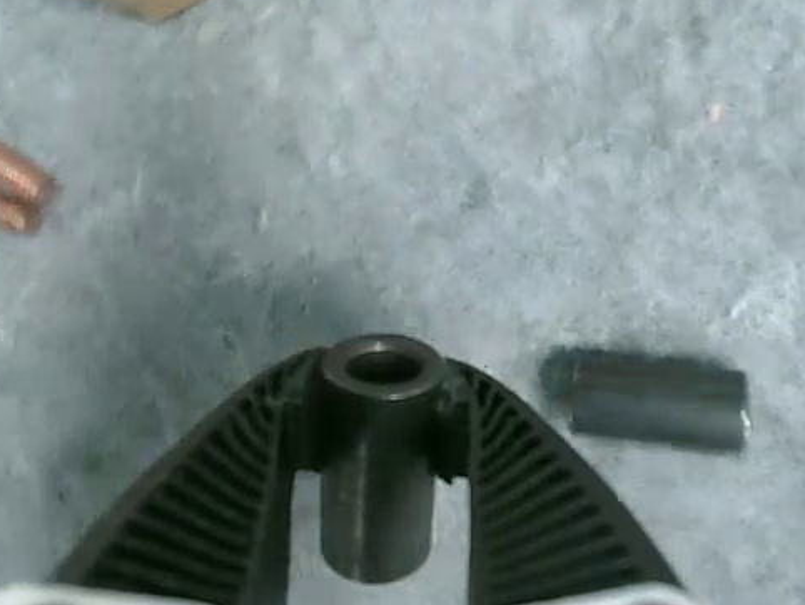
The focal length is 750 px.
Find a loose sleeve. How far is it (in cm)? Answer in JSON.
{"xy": [647, 400], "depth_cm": 14.9}
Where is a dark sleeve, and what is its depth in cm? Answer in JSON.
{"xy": [376, 493], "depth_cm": 11.1}
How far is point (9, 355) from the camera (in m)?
0.21
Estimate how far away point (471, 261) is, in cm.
17.4
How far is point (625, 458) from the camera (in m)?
0.16
